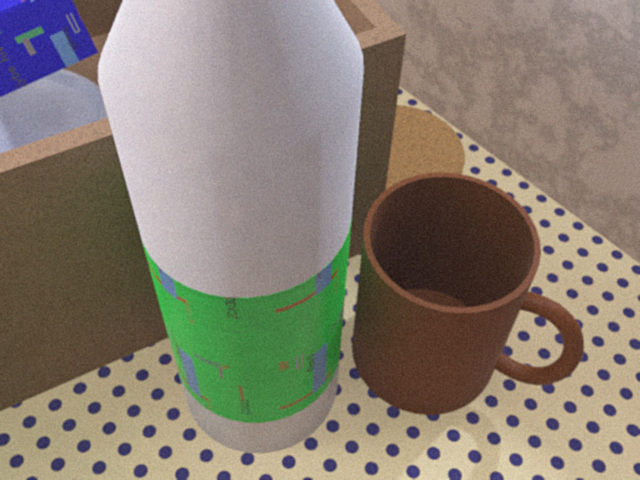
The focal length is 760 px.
Pixel (97, 39) vs pixel (113, 200): how much deeper into the scene is the first, in cm? Reply in plain English.
Around 27.0 centimeters, I think.

Pixel (362, 364) vs pixel (254, 97): how much deeper into the scene is the first, in cm? Reply in plain English.
Around 20.7 centimeters, I think.

The mug @ (450, 266) vs pixel (396, 359): how much deeper into the scene is the first, in cm? Reply in plain English.
Around 6.0 centimeters, I think.

Pixel (499, 453) vs pixel (255, 282): how much deeper into the scene is the first, in cm? Reply in plain English.
Around 13.3 centimeters, I think.

